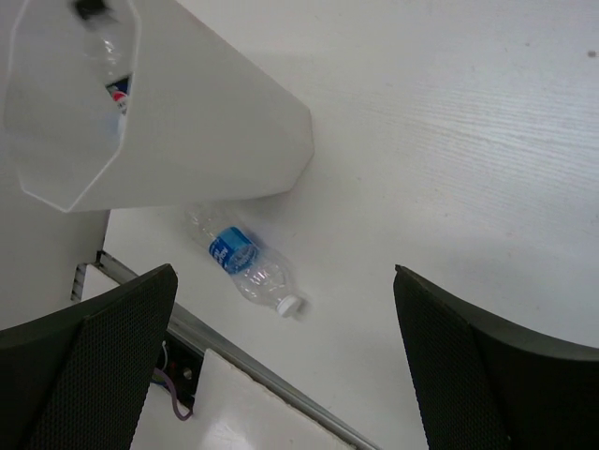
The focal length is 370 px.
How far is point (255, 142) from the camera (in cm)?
39.0
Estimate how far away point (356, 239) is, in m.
0.47
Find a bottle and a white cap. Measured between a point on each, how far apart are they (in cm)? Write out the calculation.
Bottle: pixel (258, 274), depth ≈ 55.1 cm
White cap: pixel (290, 304), depth ≈ 47.6 cm
Difference across the image ≈ 5.8 cm
Depth difference = 55.1 - 47.6 = 7.5 cm
Total distance = √(difference across the image² + depth difference²) = √(5.8² + 7.5²) = 9.5 cm
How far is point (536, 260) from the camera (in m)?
0.36
